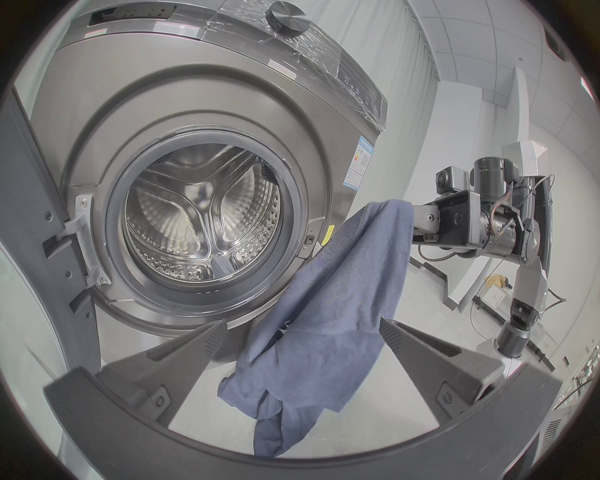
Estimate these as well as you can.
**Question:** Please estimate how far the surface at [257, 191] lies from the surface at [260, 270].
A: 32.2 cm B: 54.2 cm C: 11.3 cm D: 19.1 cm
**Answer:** A

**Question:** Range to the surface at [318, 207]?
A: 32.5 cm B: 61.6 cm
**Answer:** A

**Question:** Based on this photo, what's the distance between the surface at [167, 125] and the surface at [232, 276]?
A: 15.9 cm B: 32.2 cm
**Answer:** B

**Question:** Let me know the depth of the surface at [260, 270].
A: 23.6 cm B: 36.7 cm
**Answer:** B

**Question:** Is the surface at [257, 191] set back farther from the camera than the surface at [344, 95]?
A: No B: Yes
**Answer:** B

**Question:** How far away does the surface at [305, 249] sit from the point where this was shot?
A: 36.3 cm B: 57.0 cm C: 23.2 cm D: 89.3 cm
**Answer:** A

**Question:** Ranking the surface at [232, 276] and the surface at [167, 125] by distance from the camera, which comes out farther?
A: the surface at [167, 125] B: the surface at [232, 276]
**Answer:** B

